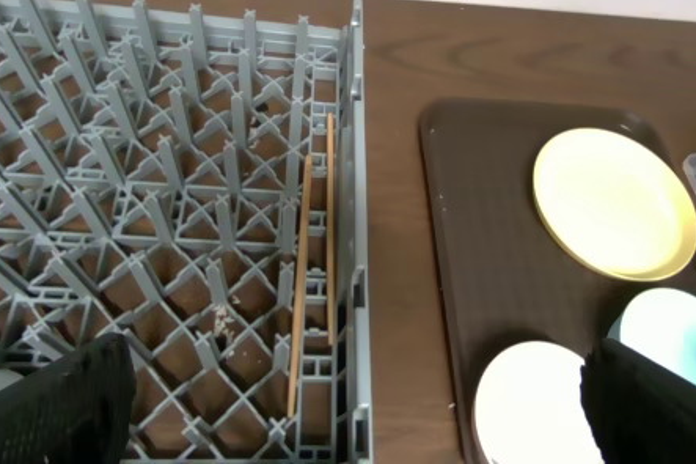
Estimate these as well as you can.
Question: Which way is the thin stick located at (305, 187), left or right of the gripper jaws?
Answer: left

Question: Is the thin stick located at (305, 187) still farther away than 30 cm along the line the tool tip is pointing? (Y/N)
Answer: Y

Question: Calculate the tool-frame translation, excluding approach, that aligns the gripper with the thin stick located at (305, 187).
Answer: 5.3 cm to the left; 15.0 cm down

